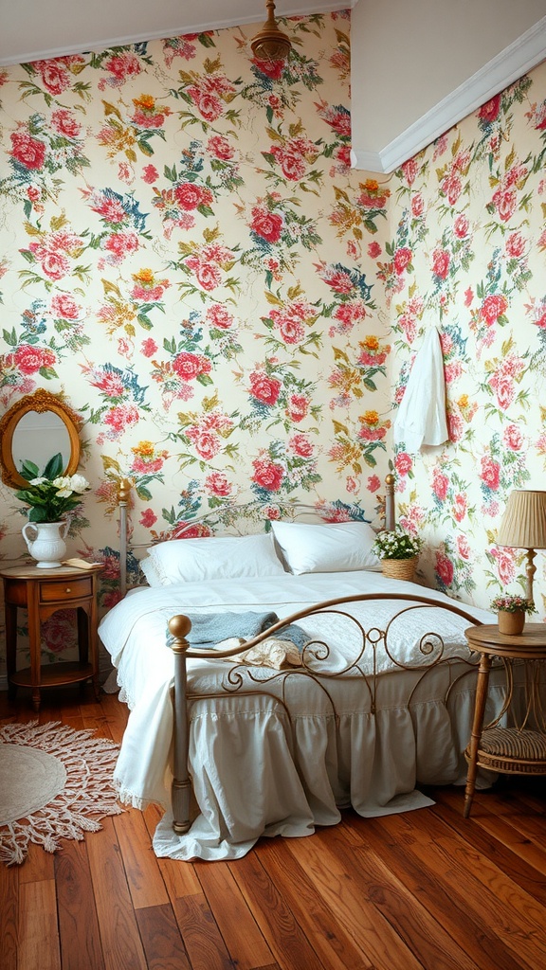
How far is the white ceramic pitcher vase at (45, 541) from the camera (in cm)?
398.4
